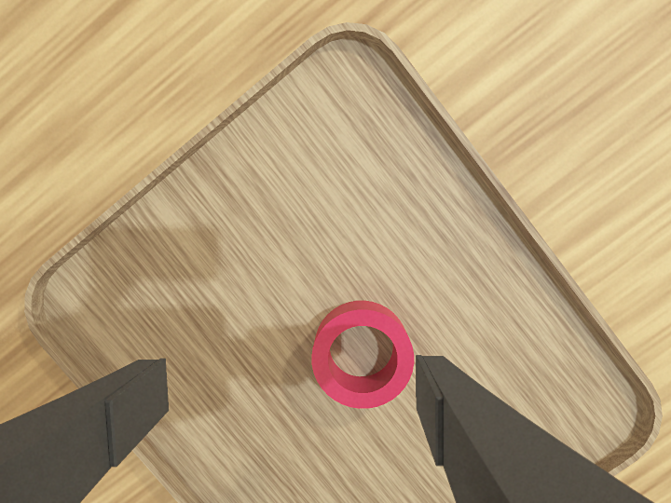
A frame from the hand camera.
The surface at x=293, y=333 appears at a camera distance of 208 mm.
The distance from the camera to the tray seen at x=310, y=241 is 203 mm.
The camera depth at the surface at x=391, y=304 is 206 mm.
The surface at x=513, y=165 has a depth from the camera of 200 mm.
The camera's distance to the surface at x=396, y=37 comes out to 195 mm.
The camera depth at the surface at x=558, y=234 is 203 mm.
